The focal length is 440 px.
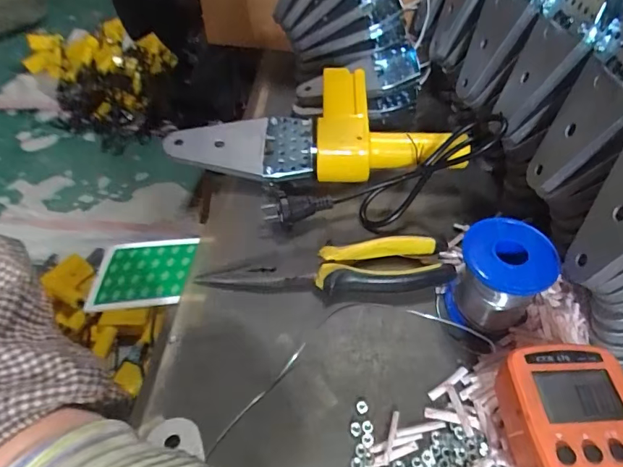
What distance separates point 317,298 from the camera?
0.329 metres

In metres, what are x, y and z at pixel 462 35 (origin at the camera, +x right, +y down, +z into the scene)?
(0.145, -0.188, 0.403)

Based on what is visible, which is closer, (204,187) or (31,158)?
(204,187)

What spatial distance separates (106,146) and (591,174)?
1976 millimetres

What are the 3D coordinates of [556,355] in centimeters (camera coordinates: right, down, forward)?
(13.6, 6.8, 23.1)

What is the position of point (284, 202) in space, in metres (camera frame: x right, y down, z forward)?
(-0.020, -0.025, 0.358)

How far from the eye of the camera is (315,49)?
51.6 cm

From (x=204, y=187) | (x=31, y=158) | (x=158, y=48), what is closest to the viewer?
(x=204, y=187)

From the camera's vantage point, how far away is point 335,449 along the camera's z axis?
261 mm

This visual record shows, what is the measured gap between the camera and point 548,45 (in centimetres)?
30.1

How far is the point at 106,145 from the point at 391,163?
1806 mm

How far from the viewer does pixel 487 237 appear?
0.288m

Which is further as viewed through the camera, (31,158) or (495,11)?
(31,158)

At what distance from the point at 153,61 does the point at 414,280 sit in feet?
7.107

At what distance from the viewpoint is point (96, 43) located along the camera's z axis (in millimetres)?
2242

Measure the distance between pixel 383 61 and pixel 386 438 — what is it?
393mm

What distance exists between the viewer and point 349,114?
398mm

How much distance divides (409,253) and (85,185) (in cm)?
163.6

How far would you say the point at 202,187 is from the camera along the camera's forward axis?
1.671m

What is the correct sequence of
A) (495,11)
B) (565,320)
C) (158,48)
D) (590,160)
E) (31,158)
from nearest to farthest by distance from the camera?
(590,160)
(565,320)
(495,11)
(31,158)
(158,48)

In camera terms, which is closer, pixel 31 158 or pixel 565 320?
pixel 565 320

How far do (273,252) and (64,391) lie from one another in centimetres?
16.8

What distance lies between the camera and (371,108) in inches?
18.42
